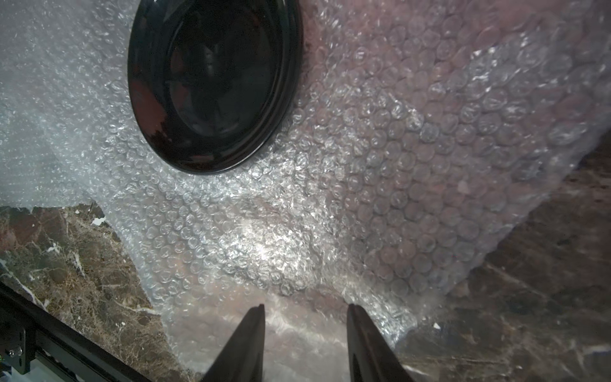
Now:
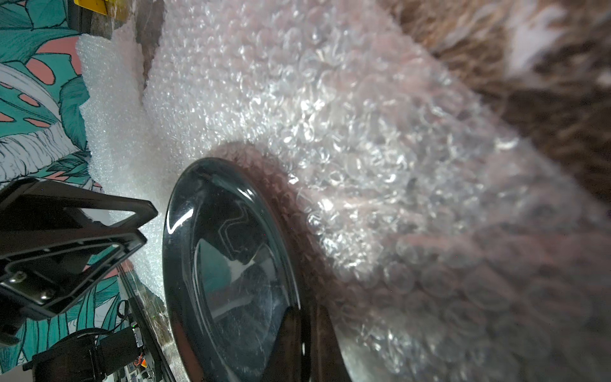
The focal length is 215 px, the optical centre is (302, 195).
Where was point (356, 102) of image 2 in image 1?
out of view
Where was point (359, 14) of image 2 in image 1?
out of view
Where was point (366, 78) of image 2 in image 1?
out of view
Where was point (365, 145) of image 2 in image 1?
out of view
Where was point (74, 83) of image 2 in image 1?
out of view
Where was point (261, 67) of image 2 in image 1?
out of view
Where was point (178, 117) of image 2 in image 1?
out of view
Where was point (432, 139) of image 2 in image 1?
out of view
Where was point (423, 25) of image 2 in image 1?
out of view
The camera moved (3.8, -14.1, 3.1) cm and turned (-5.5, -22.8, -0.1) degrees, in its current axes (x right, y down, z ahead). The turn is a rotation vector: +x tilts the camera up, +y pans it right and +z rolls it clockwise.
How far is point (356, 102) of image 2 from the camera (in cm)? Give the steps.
In image 1: out of view, so can't triangulate
Estimated depth ≈ 7.6 cm
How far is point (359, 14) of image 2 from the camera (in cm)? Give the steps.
In image 1: out of view, so can't triangulate
Estimated depth ≈ 7.1 cm
